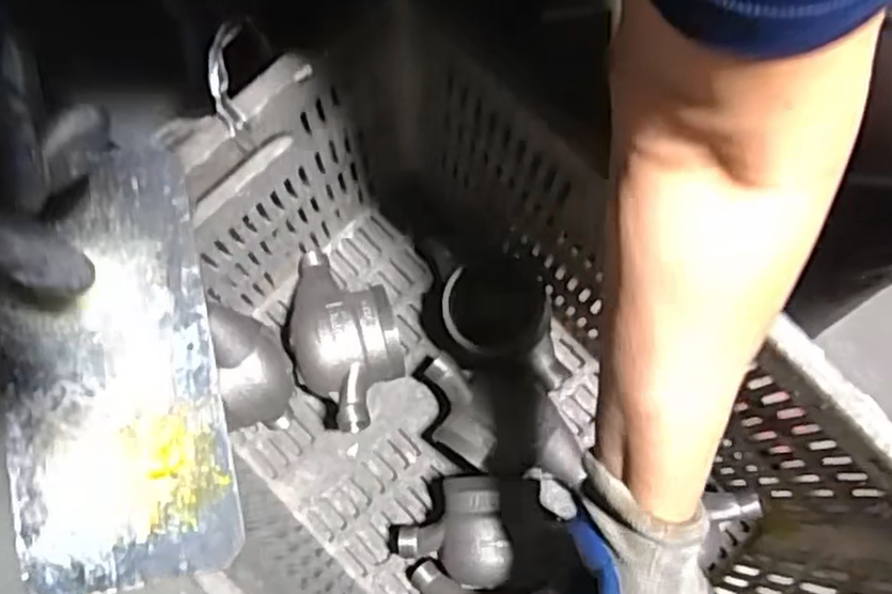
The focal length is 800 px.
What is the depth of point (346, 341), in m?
0.616
